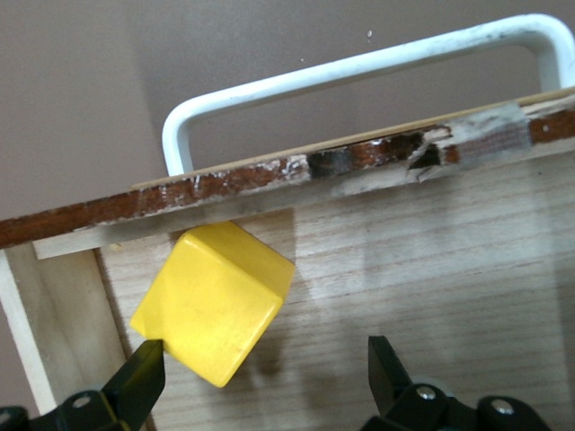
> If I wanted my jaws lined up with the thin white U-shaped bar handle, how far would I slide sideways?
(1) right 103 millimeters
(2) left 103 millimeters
(1) right 103 millimeters
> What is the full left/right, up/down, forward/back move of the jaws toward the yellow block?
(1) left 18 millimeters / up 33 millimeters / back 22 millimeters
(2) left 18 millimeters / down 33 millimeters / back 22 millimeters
(1) left 18 millimeters / up 33 millimeters / back 22 millimeters
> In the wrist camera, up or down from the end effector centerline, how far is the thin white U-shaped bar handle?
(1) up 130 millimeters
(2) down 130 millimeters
(1) up 130 millimeters
